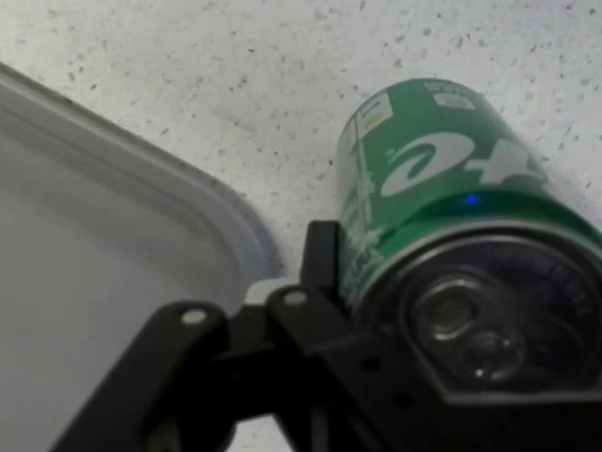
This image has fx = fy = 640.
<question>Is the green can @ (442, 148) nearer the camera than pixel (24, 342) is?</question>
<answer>yes</answer>
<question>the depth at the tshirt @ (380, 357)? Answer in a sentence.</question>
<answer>I can't find the tshirt in this picture.</answer>
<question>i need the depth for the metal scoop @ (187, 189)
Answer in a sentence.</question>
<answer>I can't answer that: there isn't a metal scoop in the photo.</answer>
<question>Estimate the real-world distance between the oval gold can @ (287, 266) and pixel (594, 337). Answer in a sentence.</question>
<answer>I don't see the oval gold can anywhere in the frame.</answer>
